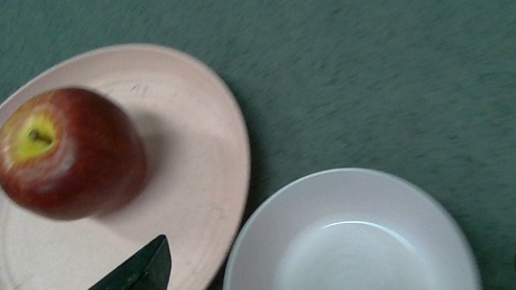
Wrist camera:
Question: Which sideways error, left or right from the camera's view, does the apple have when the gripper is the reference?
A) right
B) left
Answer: B

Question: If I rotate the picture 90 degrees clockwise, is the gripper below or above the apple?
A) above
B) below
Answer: B

